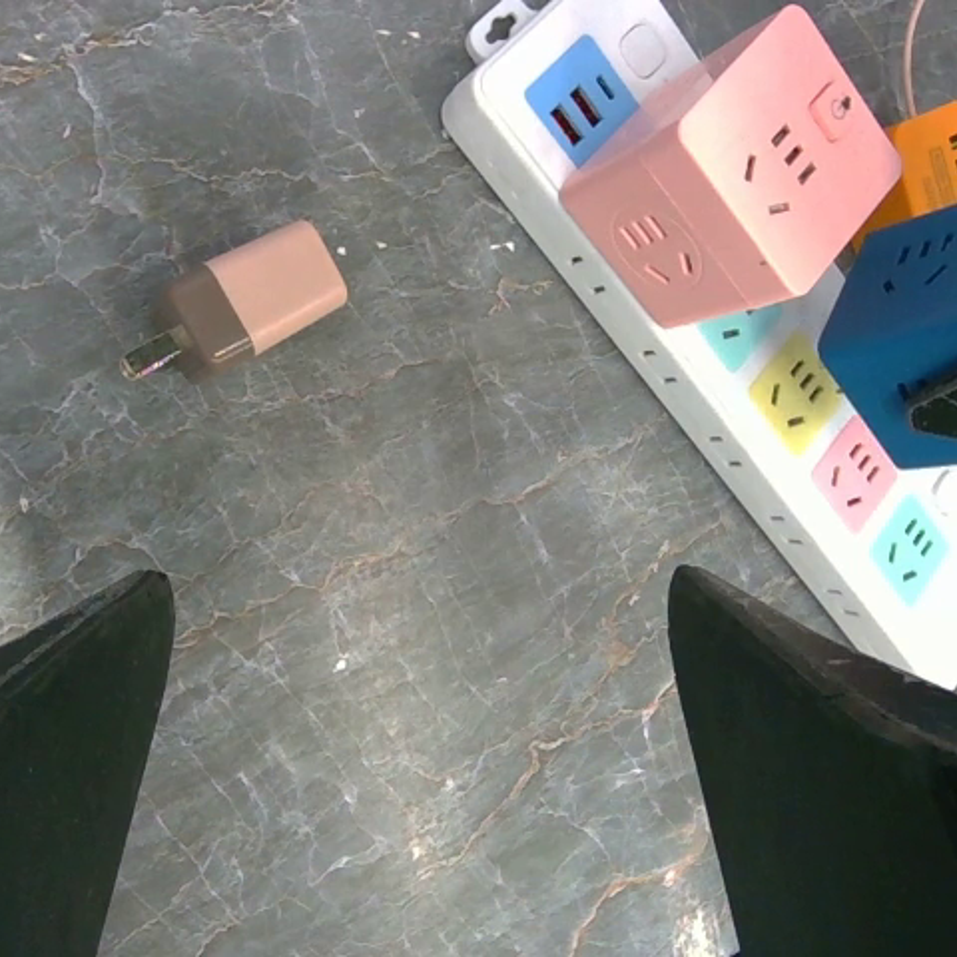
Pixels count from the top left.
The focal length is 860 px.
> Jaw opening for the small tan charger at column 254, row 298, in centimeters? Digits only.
2.6
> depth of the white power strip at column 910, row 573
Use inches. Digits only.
13.1
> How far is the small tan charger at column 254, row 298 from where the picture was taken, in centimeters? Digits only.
22.3
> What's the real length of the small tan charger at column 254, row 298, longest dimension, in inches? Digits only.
2.6
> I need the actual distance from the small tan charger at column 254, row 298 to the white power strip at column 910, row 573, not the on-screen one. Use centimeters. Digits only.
27.1
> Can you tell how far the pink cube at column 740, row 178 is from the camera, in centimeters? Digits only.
22.3
